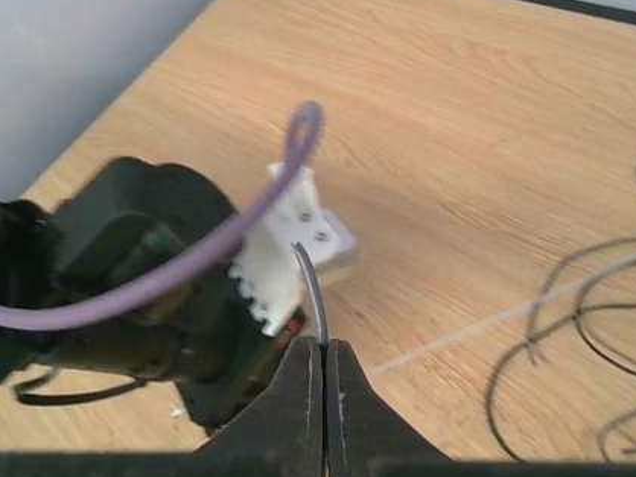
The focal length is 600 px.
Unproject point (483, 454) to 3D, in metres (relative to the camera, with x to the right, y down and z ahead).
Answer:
(0.109, 0.145, 0.386)

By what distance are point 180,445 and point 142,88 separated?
466mm

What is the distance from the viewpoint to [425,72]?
600 millimetres

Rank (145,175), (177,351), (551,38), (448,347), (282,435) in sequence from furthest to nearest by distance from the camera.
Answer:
(551,38)
(448,347)
(177,351)
(145,175)
(282,435)

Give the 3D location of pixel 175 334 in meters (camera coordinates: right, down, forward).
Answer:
(-0.078, 0.052, 0.319)

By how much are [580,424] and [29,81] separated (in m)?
0.710

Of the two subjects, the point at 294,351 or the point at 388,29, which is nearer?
the point at 294,351

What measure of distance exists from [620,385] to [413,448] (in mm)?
361

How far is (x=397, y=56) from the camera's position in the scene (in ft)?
2.050

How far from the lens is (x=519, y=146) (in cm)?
51.2

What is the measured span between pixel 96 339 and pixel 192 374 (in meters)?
0.069

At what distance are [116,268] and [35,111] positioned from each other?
0.583m

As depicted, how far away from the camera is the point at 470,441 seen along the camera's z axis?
393 millimetres

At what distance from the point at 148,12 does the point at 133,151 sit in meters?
0.230

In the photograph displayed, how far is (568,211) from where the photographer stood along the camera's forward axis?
0.462m

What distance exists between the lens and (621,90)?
50.4 cm

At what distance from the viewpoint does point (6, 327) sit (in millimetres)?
251

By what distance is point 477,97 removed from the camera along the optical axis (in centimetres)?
55.7

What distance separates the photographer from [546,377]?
399 millimetres

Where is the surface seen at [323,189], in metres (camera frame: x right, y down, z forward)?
(0.002, -0.047, 0.564)

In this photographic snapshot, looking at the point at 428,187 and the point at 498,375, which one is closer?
the point at 498,375

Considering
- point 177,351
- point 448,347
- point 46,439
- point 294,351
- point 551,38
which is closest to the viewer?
point 294,351

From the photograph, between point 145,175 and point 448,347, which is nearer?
point 145,175
